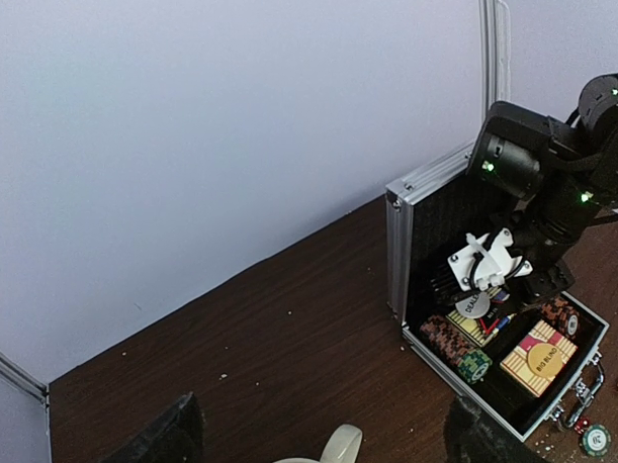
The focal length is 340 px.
the point at [116, 37] camera range ... 0.34 m
the point at [159, 17] camera range ... 0.35 m
the point at [358, 217] camera range ... 0.64 m
the point at [282, 330] camera range ... 0.49 m
the point at [483, 406] camera range ... 0.30 m
the point at [189, 288] camera range ... 0.58 m
